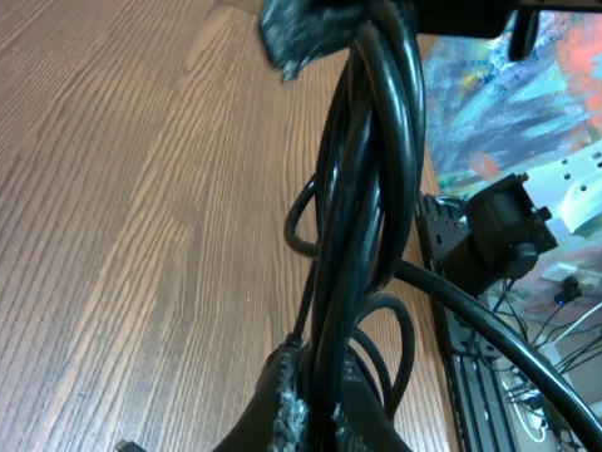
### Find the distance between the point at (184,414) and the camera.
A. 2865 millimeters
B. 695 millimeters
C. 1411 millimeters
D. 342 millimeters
D

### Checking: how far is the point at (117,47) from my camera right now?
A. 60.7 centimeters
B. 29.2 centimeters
A

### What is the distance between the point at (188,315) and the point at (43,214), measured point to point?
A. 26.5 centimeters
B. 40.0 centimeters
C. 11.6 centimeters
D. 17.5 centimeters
D

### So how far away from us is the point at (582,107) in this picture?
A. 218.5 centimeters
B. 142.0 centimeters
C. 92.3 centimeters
C

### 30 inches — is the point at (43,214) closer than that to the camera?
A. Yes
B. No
A

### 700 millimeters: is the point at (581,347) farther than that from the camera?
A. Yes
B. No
A

